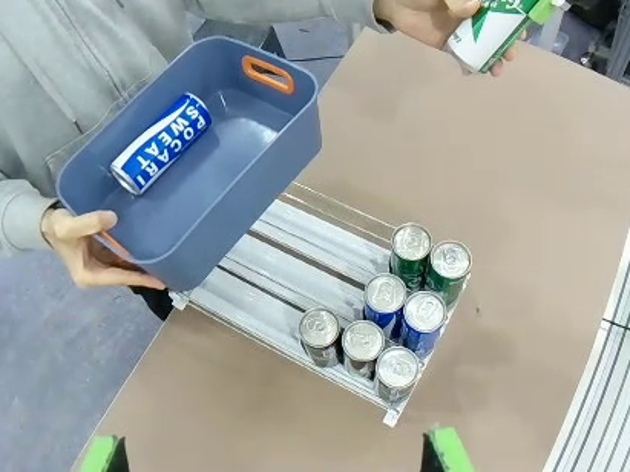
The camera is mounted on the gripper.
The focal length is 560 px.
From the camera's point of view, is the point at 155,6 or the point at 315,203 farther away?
point at 315,203
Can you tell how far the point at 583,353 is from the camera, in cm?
74.2
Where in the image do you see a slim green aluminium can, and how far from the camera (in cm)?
505,9, 47.4 centimeters
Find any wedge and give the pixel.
No wedge visible
